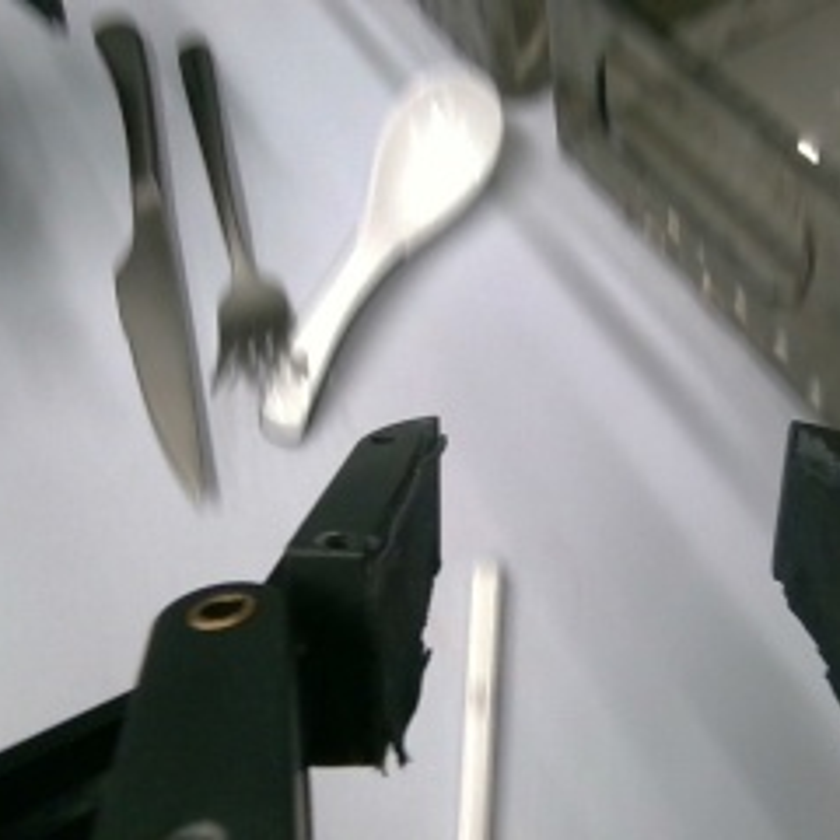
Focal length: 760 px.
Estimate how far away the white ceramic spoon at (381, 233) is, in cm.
24.8
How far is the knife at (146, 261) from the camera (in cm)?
26.7
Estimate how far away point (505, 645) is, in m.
0.19
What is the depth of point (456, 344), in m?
0.23
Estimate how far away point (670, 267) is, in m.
0.24
